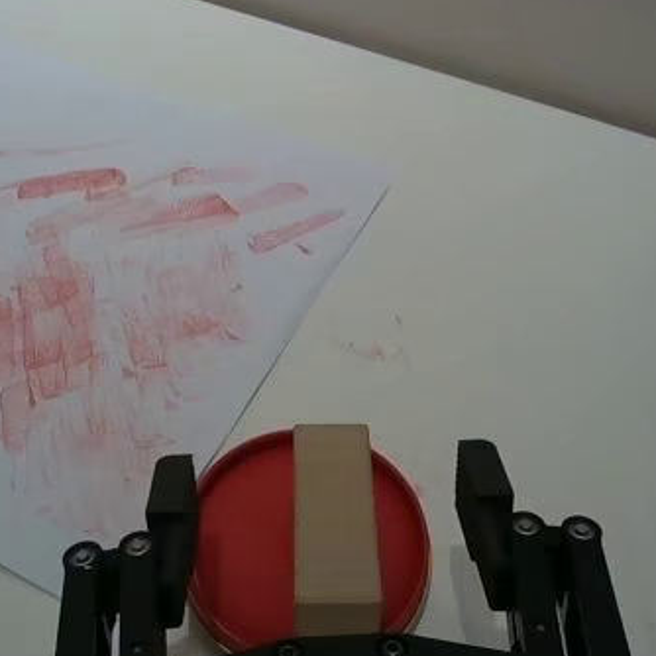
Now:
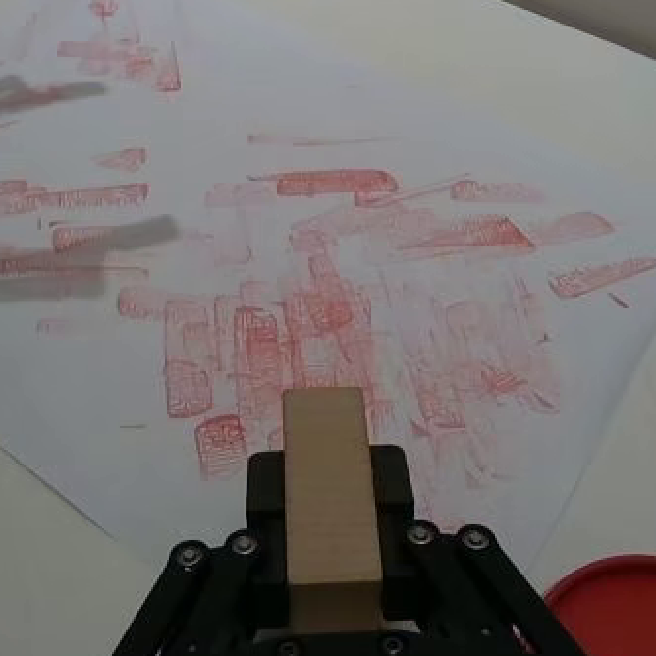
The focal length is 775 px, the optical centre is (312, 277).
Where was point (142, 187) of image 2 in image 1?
out of view
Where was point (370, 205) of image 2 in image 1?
[99, 198]
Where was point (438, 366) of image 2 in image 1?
[148, 320]
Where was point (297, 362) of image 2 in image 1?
[28, 332]
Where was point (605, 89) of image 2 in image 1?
[315, 79]
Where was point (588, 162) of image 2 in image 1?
[292, 141]
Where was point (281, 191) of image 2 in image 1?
[21, 195]
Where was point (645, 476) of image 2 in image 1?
[311, 381]
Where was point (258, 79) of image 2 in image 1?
[5, 101]
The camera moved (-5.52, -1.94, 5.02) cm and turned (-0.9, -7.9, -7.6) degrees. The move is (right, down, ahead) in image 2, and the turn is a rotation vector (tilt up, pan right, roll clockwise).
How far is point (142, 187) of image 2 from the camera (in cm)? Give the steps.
Same point in image 1: out of view, so can't triangulate
Depth ≈ 26.0 cm
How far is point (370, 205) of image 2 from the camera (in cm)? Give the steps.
Same point in image 1: (99, 198)
Lens distortion: small
Corrected for the turn = (99, 198) rotated by (0.9, 7.9, 7.6) degrees = (222, 168)
Disparity in x = 222 − 370 = -148 px
Pixels from centre = 222 − 312 = -90 px
Depth = (focal length × move right − pixels from centre × move ahead) / disparity = (775 × (-5.52) − (-90) × 5.02) / (-148) = (-4278 − (-451.8)) / (-148) = -3826.2 / (-148) = 25.9 cm
